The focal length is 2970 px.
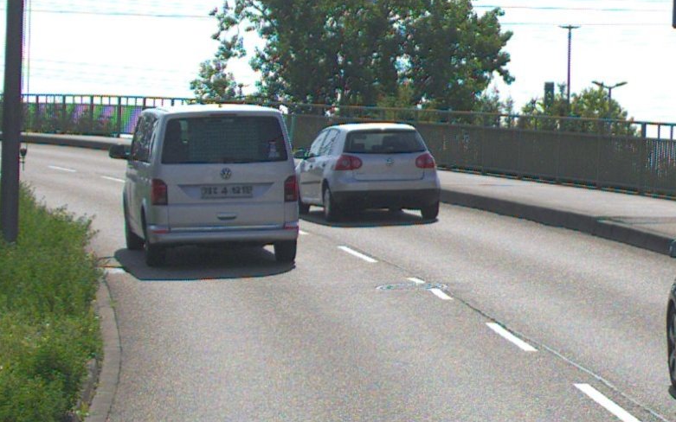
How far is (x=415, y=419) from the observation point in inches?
762

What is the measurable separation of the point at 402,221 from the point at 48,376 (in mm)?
25886

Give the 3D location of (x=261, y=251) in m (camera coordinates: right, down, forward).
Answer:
(-0.91, 0.47, 35.49)

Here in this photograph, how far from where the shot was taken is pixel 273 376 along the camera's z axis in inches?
890

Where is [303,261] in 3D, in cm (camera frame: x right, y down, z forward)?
(-43, 62, 3684)

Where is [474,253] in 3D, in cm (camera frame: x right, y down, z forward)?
(172, 53, 3727)

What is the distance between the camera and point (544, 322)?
27.5 metres

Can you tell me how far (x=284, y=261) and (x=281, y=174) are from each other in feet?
6.31

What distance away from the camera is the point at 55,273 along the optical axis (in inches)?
1090

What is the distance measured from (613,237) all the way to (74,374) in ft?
71.7

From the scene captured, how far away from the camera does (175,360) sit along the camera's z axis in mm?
24288

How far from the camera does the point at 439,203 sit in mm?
44293

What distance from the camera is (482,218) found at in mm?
45052

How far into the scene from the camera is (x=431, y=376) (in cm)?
2251

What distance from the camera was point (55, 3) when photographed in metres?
32.9
